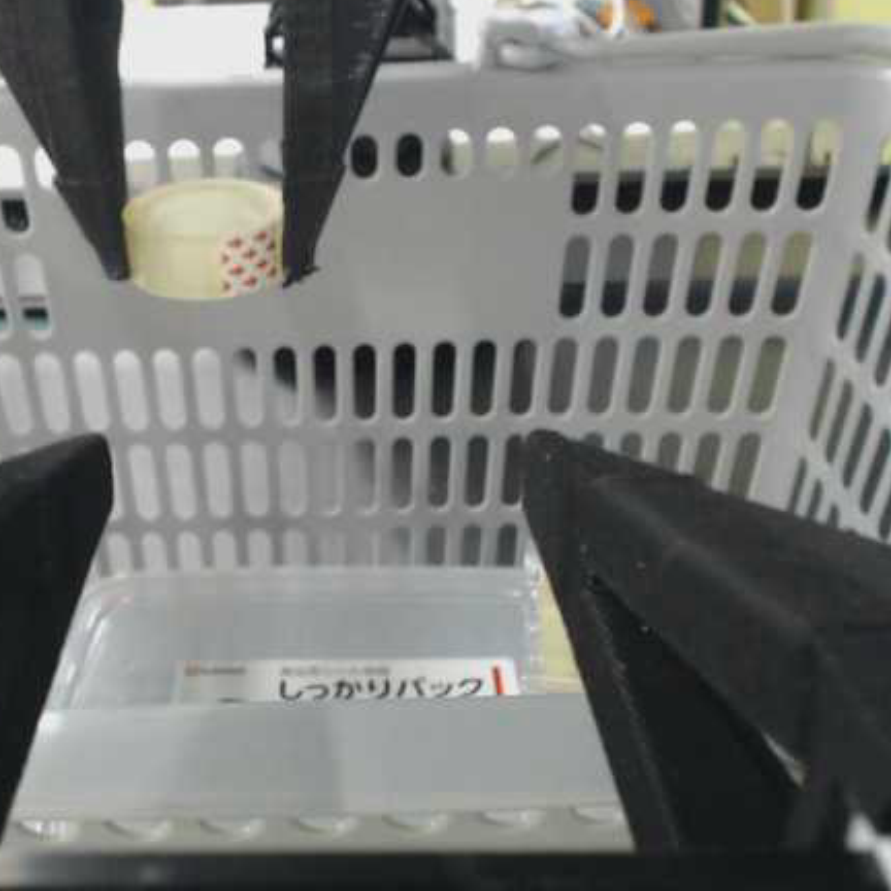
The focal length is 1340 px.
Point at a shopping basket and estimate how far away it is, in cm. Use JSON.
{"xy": [712, 273], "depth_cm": 37.5}
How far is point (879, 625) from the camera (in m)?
0.09
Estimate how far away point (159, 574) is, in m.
0.44
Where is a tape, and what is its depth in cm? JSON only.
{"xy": [201, 238], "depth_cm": 26.2}
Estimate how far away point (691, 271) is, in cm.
37.5
